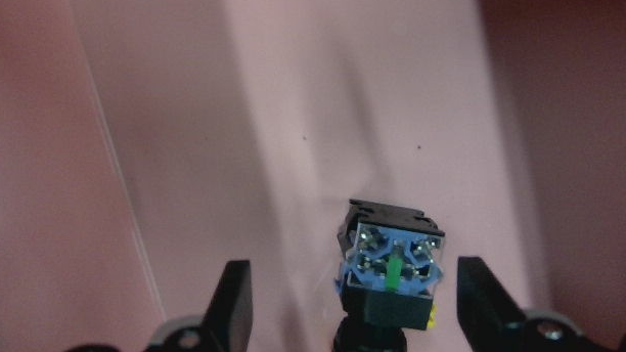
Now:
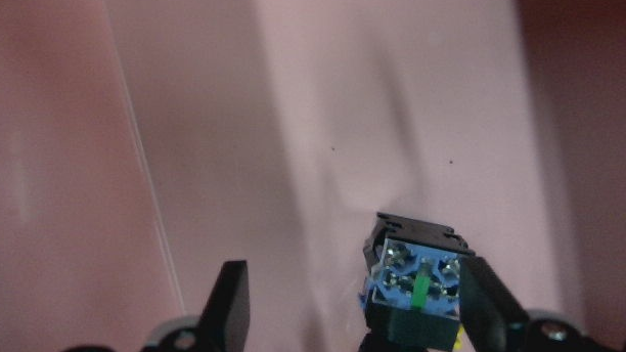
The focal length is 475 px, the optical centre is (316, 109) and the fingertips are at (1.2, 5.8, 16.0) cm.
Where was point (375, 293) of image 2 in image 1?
[350, 277]
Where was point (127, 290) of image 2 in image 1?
[104, 289]
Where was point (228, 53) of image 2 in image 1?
[197, 46]
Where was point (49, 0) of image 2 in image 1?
out of view
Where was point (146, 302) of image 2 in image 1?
[124, 301]
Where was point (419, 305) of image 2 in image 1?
[393, 287]
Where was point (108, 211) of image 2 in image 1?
[81, 209]
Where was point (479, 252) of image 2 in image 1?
[448, 233]
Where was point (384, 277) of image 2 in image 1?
[358, 261]
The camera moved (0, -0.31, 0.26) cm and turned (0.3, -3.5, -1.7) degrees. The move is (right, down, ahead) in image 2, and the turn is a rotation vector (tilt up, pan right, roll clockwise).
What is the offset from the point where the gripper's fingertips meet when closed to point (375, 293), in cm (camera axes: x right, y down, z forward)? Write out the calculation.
In image 1: (350, 277)
Lens distortion: small
Without the rotation = (350, 277) rotated by (-0.3, 3.5, 1.7) degrees = (374, 282)
Shift in y = 282 − 293 = -11 px
Pixels from centre = 282 − 109 = 173 px
Depth = (focal length × move down − pixels from centre × move ahead) / shift = (475 × (-0.31) − 173 × 0.26) / (-11) = (-147.25 − 44.98) / (-11) = -192.23 / (-11) = 17.5 cm
Right of the camera = (x − centre x) × depth / focal length = (375 − 316) × 17.5 / 475 = 2.2 cm
Down from the camera = (y − centre y) × depth / focal length = (293 − 109) × 17.5 / 475 = 6.8 cm
From the fingertips = (right, down, depth) − fingertips = (2.2, 6.8, 17.5) − (1.2, 5.8, 16.0) = (1.0, 1.0, 1.5) cm
If I closed now, would that point be between the fingertips? maybe
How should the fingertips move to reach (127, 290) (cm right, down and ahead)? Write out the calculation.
In image 1: (104, 289)
Lens distortion: small
Without the rotation = (104, 289) rotated by (-0.3, 3.5, 1.7) degrees = (132, 281)
Shift in y = 281 − 290 = -9 px, too small to triangulate
Depth ≈ 17.1 cm
Right of the camera = (x − centre x) × depth / focal length = (127 − 316) × 17.1 / 475 = -6.8 cm
Down from the camera = (y − centre y) × depth / focal length = (290 − 109) × 17.1 / 475 = 6.5 cm
From the fingertips = (right, down, depth) − fingertips = (-6.8, 6.5, 17.1) − (1.2, 5.8, 16.0) = (-8.0, 0.7, 1.1) cm
If I closed now, would that point be between the fingertips? no
